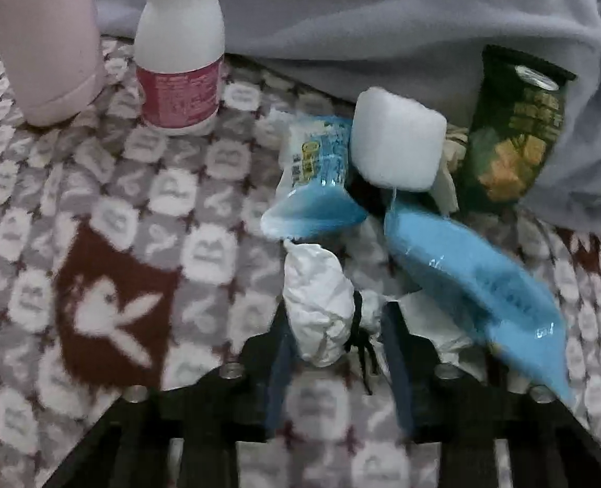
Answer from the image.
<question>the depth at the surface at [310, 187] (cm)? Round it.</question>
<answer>13 cm</answer>
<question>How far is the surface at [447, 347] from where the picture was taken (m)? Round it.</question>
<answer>0.12 m</answer>
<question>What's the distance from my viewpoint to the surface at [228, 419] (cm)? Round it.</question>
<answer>7 cm</answer>
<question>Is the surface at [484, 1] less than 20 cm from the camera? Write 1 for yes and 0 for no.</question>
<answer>1</answer>
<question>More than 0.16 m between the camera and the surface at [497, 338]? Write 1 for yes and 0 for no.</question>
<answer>0</answer>
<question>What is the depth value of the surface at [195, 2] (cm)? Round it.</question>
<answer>11 cm</answer>
